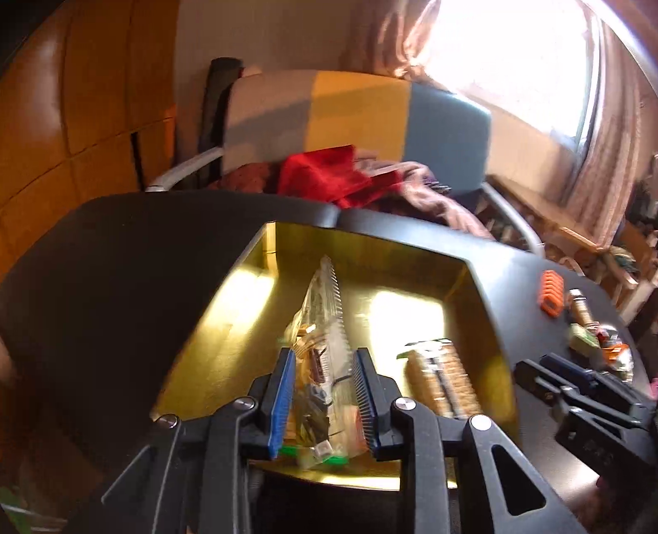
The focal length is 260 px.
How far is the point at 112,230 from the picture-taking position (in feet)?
1.33

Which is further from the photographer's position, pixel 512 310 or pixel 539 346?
pixel 512 310

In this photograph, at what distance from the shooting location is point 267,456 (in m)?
0.06

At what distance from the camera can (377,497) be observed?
0.14m

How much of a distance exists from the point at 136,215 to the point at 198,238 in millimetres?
237

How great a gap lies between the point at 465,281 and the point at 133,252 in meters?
0.53

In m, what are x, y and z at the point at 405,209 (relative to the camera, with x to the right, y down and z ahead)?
(0.201, -0.154, 0.643)

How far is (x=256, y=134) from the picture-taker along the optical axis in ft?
3.09

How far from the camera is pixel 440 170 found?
913 millimetres

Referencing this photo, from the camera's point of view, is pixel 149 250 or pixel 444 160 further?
pixel 444 160

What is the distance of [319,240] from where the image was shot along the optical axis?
1.100 feet

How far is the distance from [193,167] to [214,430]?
0.99 metres

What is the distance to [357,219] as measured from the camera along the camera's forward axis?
0.48 meters

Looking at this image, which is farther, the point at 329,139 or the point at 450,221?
the point at 329,139

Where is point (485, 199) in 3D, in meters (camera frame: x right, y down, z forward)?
(0.652, -0.292, 0.904)

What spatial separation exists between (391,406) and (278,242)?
293 mm

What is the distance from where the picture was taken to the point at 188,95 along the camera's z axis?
3.470ft

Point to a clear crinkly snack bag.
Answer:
(325, 329)
